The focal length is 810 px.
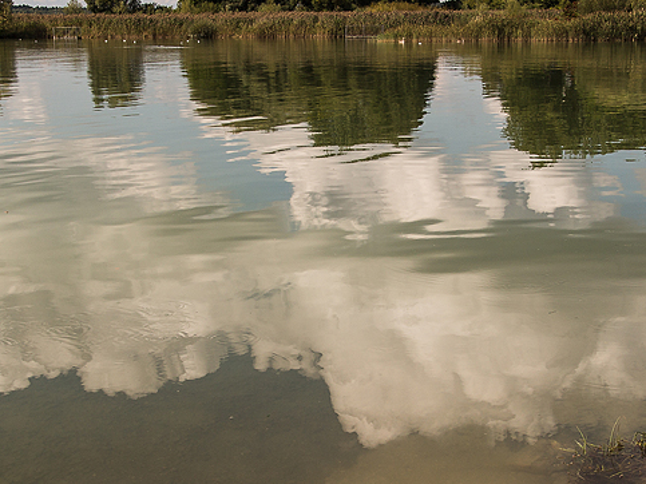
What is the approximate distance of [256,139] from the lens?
14.4 m

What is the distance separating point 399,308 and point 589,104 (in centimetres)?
1356

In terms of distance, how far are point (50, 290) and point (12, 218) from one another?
2.76 m

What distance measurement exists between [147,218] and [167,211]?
33cm

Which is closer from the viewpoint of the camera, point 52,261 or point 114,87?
point 52,261

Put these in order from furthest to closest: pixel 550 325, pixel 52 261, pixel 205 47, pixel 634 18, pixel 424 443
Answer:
pixel 205 47
pixel 634 18
pixel 52 261
pixel 550 325
pixel 424 443

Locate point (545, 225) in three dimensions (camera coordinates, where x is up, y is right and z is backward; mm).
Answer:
(169, 2327, -8298)

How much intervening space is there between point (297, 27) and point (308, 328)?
2269 inches

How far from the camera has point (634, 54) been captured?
35.0 metres

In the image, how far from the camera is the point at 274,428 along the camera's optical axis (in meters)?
4.66

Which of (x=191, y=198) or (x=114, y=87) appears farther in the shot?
(x=114, y=87)

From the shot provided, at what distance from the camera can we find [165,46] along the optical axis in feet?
198

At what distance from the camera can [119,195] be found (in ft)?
34.4

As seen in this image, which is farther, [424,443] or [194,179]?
[194,179]

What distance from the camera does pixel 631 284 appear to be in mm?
6508

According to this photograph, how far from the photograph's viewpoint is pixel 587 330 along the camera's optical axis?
5.66m

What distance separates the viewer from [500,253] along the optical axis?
7.46 m

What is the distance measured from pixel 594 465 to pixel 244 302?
10.6ft

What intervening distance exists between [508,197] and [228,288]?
4.12 m

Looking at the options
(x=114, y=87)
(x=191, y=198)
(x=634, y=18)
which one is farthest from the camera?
(x=634, y=18)

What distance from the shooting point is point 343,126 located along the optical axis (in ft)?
52.0

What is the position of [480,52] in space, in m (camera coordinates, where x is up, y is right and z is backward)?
(9.75, 8.12, -40.45)

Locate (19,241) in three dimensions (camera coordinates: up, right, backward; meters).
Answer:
(0.04, -2.98, -8.60)
